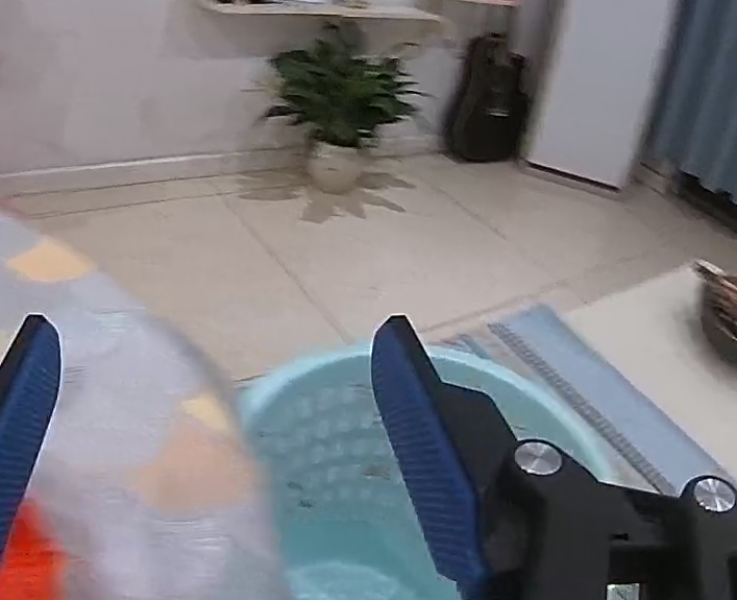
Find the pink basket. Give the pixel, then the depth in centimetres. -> pink basket not visible
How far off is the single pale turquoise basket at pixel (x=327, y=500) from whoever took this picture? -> 55 centimeters
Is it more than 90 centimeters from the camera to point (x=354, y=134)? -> yes
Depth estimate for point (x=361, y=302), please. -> 166 centimeters
